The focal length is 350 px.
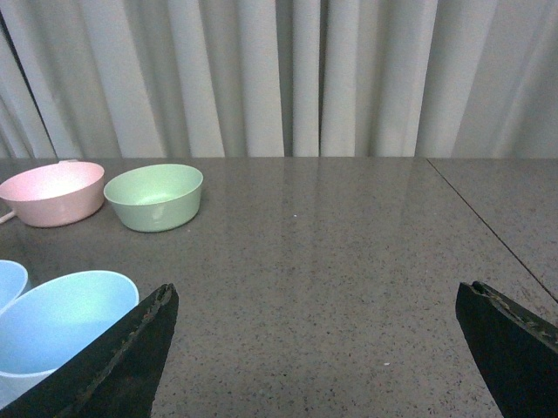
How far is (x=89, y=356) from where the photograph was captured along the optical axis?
68 mm

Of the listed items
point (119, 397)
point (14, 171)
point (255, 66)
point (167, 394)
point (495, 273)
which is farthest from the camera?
point (14, 171)

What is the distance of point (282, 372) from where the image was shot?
0.253 metres

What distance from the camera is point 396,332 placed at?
282mm

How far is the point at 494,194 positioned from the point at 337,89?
28.9 centimetres

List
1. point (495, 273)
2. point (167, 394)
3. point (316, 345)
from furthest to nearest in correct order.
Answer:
point (495, 273)
point (316, 345)
point (167, 394)

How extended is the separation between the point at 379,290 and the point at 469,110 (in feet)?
1.486

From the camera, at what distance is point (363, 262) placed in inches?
14.30

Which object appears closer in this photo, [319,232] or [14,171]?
[319,232]

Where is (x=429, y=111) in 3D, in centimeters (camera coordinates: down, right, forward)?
(-18.0, 26.4, 60.7)

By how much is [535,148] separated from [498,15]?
0.254 meters

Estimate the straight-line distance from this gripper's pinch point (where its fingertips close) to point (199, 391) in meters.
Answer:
0.185

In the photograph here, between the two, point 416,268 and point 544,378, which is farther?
point 416,268

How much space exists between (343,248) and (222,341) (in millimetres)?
172

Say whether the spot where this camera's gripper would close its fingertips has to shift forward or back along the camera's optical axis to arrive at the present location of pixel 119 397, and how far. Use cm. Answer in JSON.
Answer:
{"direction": "back", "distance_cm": 3.1}

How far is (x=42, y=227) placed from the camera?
42.9cm

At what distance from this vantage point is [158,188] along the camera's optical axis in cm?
49.2

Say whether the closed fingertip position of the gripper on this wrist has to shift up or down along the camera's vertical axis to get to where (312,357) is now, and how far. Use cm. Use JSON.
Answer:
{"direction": "down", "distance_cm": 8.7}

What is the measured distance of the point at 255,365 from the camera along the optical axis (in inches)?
10.15

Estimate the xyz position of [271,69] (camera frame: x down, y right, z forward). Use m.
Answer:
(-0.233, -0.013, 0.559)

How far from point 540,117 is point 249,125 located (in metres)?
0.518

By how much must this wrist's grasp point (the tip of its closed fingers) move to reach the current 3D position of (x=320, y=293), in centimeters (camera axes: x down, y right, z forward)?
(5.2, 3.0, 22.4)

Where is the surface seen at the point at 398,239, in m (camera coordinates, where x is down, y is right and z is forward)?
(0.030, 0.138, 0.402)

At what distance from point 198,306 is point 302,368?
0.110 metres

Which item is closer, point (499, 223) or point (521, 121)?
point (499, 223)

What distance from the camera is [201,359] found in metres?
0.263

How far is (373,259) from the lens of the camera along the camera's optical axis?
36.8 centimetres
